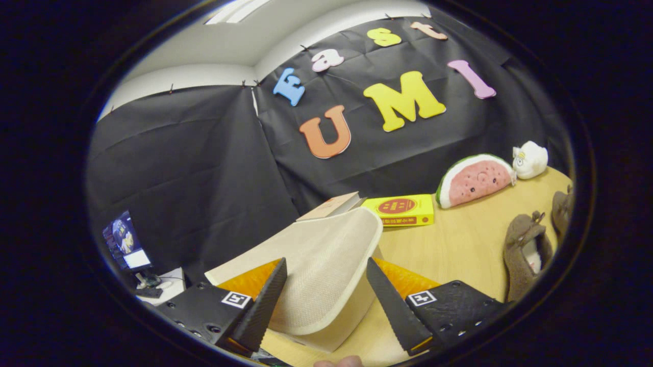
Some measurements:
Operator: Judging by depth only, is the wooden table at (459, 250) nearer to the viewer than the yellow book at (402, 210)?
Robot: yes
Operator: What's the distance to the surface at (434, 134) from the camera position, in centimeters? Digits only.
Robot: 65.3
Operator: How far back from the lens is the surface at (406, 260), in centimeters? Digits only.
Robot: 30.7
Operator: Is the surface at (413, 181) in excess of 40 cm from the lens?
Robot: yes
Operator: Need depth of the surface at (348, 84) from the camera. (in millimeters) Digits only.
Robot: 782
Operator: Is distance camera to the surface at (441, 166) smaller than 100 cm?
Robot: yes
